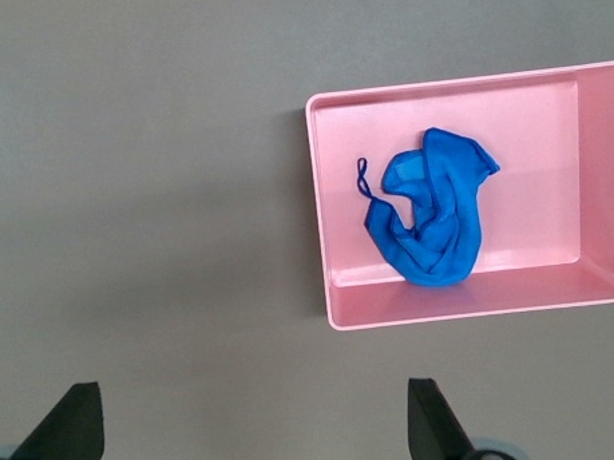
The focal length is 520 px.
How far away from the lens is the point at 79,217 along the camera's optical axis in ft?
2.006

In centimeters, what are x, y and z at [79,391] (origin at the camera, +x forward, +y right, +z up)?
(14.8, -6.5, -4.6)

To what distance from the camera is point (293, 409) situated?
67.5 cm

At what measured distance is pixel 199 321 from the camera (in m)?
0.645

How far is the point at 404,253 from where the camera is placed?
0.596m

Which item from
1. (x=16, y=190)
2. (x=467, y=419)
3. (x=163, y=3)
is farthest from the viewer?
(x=467, y=419)

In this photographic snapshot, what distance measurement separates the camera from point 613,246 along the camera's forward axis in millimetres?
569

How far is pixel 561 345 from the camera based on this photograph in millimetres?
659

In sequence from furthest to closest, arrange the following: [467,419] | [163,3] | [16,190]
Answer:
1. [467,419]
2. [16,190]
3. [163,3]

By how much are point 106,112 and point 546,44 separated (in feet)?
1.656

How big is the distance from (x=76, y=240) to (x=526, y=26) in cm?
57.7

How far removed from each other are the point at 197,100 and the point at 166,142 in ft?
0.198

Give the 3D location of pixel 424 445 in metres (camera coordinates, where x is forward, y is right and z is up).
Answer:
(0.135, 0.030, -0.055)

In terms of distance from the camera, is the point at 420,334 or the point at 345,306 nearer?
the point at 345,306

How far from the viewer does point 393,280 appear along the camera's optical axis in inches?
25.02

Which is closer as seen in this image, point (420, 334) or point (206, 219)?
point (206, 219)

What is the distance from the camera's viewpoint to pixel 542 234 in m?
0.625

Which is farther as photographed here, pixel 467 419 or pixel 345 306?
pixel 467 419

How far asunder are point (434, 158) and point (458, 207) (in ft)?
0.202

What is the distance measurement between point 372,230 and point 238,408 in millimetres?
288

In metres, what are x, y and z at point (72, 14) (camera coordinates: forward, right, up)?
(0.557, -0.263, 0.242)

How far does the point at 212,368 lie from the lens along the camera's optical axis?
0.660 metres

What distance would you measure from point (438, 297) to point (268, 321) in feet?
0.678
